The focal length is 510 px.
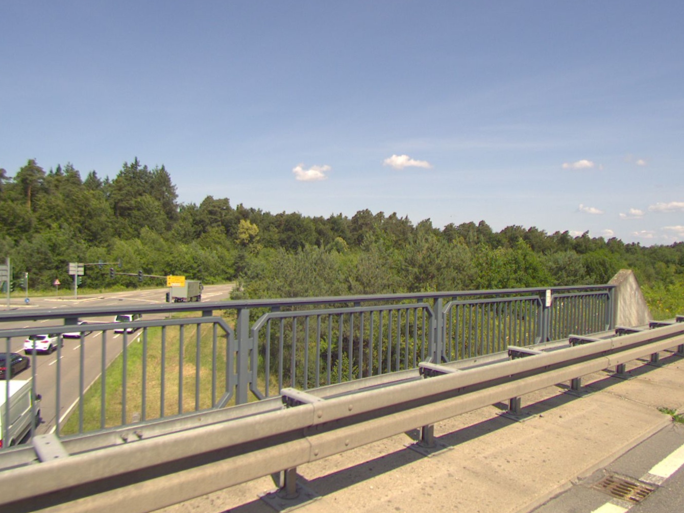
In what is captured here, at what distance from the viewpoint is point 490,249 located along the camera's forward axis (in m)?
45.7

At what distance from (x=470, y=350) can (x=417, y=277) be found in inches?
1003

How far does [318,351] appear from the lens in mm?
44447

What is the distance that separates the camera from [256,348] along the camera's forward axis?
47.4m

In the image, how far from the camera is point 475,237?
5695 cm

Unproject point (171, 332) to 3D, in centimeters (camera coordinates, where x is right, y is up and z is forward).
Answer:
(-1915, -822, 5584)

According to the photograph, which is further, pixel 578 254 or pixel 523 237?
pixel 578 254

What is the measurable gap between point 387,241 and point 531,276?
688 inches

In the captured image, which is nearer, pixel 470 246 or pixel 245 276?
pixel 470 246

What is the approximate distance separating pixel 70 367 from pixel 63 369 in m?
0.84

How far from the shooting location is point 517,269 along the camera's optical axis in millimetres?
54920

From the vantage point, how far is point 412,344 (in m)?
12.6

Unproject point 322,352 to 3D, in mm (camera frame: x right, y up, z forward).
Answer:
(-1565, -7521, 41054)

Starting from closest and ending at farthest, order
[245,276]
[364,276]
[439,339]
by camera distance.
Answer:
[439,339] → [364,276] → [245,276]

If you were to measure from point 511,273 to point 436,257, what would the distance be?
10372 mm

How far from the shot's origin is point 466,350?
1257 centimetres

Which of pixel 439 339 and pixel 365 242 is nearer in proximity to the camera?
pixel 439 339

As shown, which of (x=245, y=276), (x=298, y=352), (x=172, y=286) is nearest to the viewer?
(x=298, y=352)

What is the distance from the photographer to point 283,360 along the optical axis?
42.3m

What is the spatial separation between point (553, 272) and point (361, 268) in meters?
31.2

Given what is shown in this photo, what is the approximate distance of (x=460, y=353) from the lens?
12.4 m

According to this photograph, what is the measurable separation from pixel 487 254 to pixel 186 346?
1165 inches

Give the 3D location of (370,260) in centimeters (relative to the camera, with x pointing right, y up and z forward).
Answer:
(207, -30, 3683)
